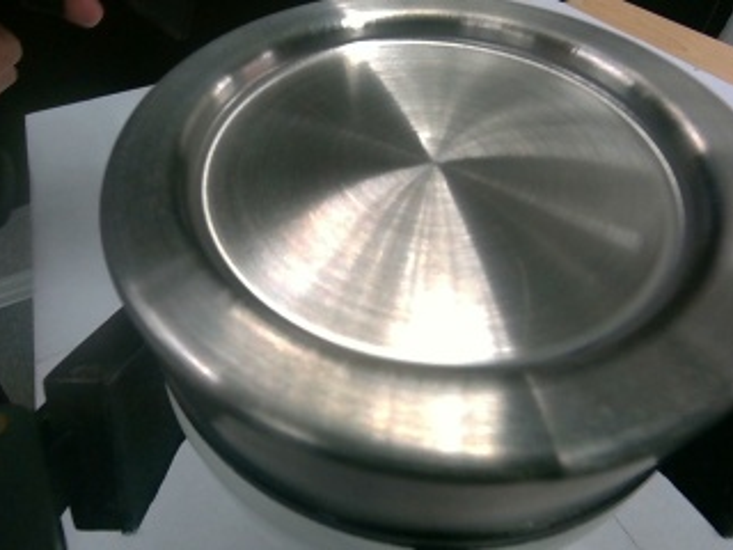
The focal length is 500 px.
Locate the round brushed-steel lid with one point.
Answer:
(443, 216)

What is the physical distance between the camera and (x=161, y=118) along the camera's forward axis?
79 millimetres

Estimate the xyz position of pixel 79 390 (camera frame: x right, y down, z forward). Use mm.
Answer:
(-38, 15, 64)

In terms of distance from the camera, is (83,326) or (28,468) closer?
(28,468)

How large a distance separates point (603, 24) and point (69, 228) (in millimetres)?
515

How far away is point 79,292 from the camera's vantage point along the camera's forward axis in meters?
0.272

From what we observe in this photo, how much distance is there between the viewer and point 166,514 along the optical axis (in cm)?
19.3

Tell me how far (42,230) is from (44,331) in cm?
8.6

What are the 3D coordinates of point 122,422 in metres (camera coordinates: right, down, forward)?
(-0.033, 0.020, 0.067)

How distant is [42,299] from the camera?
27.0 centimetres

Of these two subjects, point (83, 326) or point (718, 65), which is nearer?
point (83, 326)

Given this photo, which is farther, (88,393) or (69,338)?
(69,338)

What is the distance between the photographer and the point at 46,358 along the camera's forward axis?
244 millimetres

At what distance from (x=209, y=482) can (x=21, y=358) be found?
3.901 feet

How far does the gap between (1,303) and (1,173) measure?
1169 mm

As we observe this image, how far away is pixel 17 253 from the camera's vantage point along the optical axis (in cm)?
135.2

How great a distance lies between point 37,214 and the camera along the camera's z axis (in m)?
0.318

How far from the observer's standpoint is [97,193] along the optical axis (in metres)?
0.330
